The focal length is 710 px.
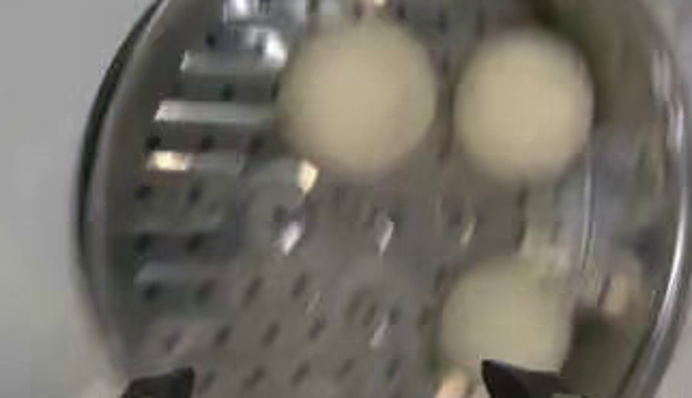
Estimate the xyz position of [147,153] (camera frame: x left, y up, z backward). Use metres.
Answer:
(0.091, 0.020, -0.320)

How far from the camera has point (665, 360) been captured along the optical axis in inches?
14.57

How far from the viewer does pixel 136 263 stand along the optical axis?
0.319 m

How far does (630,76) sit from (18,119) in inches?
14.01

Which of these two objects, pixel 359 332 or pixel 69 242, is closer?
pixel 359 332

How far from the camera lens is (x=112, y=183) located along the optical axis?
1.006ft

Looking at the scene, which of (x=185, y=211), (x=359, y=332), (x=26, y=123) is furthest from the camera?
(x=26, y=123)

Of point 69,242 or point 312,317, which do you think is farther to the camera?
point 69,242

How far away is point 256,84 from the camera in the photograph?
0.342 meters

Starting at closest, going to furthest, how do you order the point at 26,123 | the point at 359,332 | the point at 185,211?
1. the point at 185,211
2. the point at 359,332
3. the point at 26,123

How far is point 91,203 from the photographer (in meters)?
0.303

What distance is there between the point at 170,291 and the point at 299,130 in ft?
0.318

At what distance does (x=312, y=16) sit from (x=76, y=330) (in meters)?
0.257

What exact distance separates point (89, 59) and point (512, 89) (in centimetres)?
26.5

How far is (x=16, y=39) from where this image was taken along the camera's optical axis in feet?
1.414

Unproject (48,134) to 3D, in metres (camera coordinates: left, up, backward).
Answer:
(0.189, 0.041, -0.440)

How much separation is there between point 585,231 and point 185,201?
22.2 centimetres

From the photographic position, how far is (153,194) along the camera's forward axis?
322 mm

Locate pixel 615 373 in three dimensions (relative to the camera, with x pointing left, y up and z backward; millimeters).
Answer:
(-142, -92, -378)

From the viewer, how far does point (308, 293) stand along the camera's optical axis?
0.357m

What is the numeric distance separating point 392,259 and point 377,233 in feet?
0.054

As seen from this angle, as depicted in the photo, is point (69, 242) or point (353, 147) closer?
point (353, 147)

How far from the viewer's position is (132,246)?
0.317m
